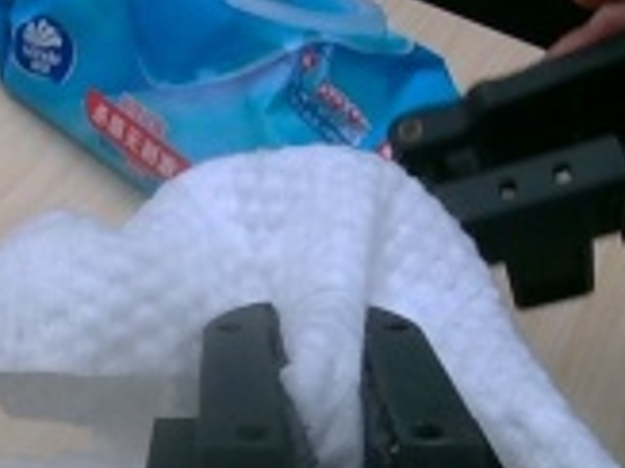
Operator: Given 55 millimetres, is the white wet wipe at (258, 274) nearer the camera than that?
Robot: No.
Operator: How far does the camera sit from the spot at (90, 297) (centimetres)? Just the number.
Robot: 9.3
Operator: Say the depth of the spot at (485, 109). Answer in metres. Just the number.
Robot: 0.172
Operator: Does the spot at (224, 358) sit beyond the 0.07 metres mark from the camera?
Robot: Yes.
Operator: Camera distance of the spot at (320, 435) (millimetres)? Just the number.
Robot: 84
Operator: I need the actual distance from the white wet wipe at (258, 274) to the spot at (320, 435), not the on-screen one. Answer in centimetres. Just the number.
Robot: 2.4
